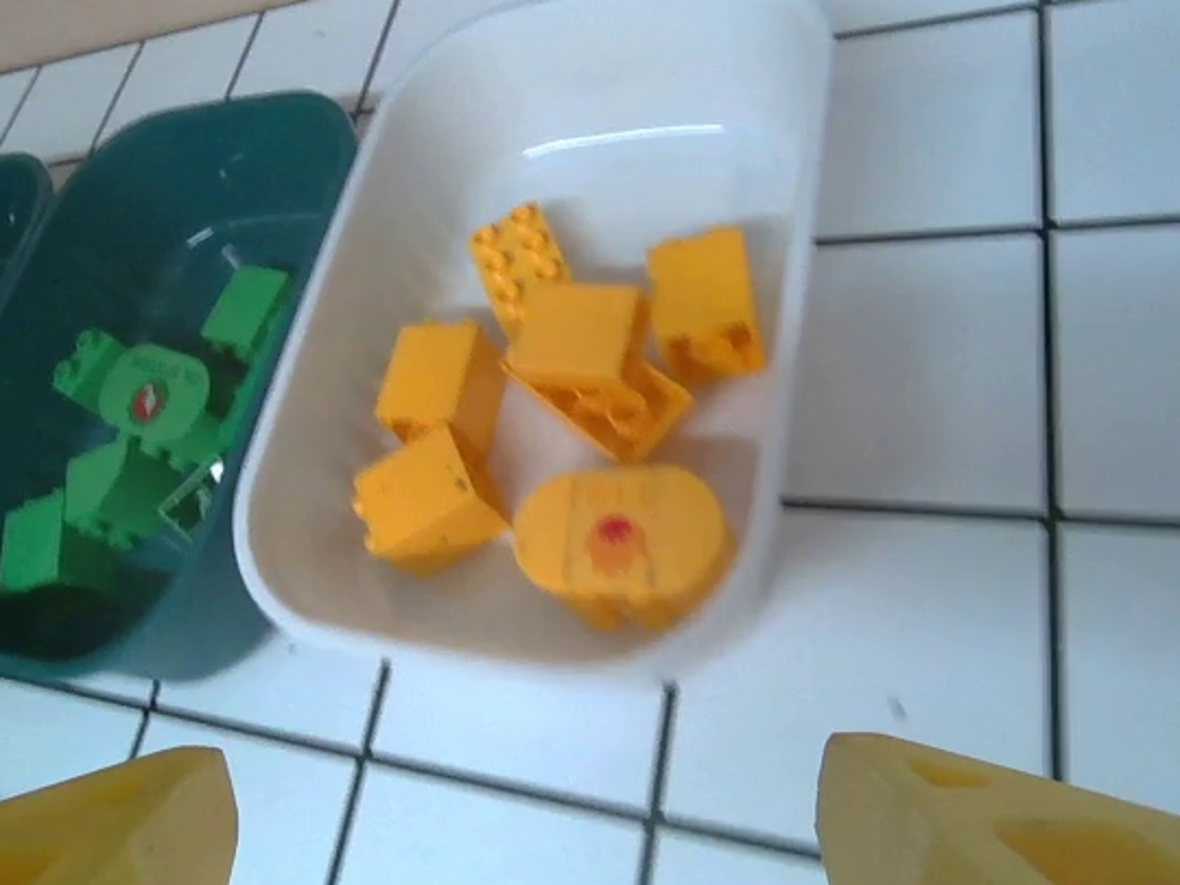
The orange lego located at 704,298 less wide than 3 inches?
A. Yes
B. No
A
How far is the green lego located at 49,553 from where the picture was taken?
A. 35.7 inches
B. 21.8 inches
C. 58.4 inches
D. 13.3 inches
D
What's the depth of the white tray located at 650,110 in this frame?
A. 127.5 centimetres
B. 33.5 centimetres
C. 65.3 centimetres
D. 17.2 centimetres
B
